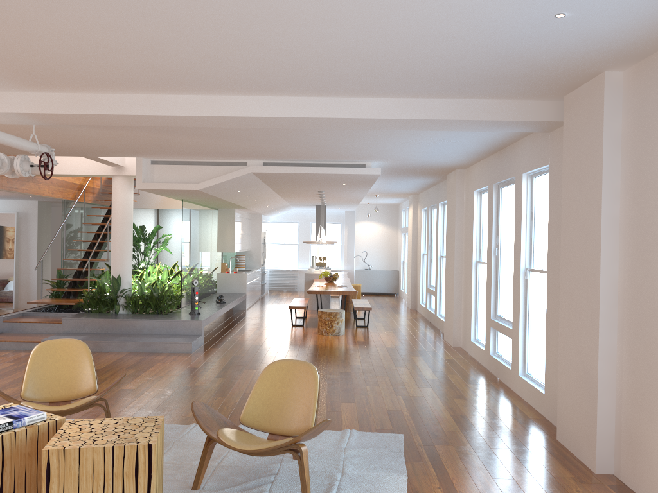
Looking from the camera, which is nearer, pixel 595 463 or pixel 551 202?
pixel 595 463

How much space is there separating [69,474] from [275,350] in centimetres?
531

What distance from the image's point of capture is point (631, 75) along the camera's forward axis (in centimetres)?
382

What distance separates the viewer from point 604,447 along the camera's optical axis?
3.96 metres

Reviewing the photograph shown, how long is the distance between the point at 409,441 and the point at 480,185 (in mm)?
4173

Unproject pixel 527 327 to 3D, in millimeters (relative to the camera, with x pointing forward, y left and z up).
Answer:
(5961, -2074, -844)

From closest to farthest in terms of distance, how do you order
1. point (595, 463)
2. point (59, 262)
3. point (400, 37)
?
1. point (400, 37)
2. point (595, 463)
3. point (59, 262)

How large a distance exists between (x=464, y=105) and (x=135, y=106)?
2767 mm

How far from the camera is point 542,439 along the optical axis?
4.65 metres

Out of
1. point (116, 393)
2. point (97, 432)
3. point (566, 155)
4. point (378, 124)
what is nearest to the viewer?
point (97, 432)

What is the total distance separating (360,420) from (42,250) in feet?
33.1

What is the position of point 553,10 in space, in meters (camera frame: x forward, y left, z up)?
(2.93, -1.15, 1.21)

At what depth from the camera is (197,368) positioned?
695cm

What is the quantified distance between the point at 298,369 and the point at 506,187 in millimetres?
3969

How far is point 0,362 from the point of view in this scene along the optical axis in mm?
7118

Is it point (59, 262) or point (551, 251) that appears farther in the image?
point (59, 262)

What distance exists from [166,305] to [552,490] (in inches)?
264

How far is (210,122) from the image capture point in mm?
5076

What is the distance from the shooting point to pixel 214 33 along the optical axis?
10.9 feet

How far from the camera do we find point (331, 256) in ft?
58.9

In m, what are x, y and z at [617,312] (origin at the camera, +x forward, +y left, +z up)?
(3.95, -2.00, -0.46)

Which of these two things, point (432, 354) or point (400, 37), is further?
point (432, 354)

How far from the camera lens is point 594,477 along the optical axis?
12.8 feet
